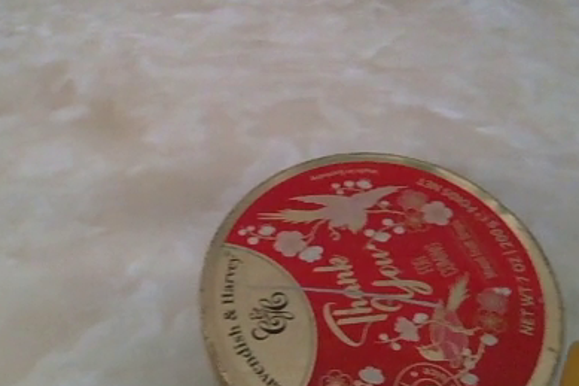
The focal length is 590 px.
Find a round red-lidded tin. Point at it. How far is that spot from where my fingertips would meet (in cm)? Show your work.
Where the fingertips would meet: at (273, 373), depth ≈ 9.3 cm
Round red-lidded tin: at (380, 303), depth ≈ 15.7 cm
Ahead = object depth - fingertip depth = 15.7 - 9.3 = 6.4 cm
Right of the fingertips ≈ 2.9 cm
Down from the fingertips ≈ 0.5 cm
Straight-line distance = sqrt(ahead^2 + right^2 + down^2) = sqrt(6.4^2 + 2.9^2 + 0.5^2) = 7.0 cm
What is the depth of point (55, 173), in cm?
25.1
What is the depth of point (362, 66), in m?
0.29
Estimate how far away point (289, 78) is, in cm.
28.9
